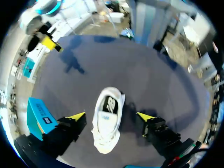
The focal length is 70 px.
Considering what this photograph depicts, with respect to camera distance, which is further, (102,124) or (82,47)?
(82,47)

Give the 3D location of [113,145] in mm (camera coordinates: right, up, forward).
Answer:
(10, -243, 232)

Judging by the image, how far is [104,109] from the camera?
0.276 metres

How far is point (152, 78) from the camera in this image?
0.310 meters

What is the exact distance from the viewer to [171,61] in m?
0.308

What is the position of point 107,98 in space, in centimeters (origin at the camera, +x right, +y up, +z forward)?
(-1.5, -4.8, 28.5)

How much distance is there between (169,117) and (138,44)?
0.427 meters

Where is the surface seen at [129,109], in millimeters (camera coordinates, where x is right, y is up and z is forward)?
(77, -100, 296)

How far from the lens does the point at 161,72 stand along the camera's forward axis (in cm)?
30.7

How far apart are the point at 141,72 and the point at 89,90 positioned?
26.1 centimetres

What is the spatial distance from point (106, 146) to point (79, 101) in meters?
0.247

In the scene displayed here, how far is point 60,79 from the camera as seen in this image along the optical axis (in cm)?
39.8

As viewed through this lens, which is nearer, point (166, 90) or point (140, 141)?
point (140, 141)

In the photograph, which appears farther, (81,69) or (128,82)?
(81,69)

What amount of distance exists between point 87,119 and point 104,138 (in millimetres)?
137

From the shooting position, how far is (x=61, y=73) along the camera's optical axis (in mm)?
407

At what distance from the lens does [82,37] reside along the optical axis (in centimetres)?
46.1

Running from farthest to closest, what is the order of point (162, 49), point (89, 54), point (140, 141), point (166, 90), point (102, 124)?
point (162, 49) → point (89, 54) → point (166, 90) → point (140, 141) → point (102, 124)

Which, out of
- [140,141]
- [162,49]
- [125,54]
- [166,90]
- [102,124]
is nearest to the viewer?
[102,124]

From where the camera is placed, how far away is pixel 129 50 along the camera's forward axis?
36.2 centimetres

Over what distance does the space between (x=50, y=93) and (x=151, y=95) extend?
61.1 centimetres

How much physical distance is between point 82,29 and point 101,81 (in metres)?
2.340

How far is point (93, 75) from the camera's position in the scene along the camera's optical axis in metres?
0.360
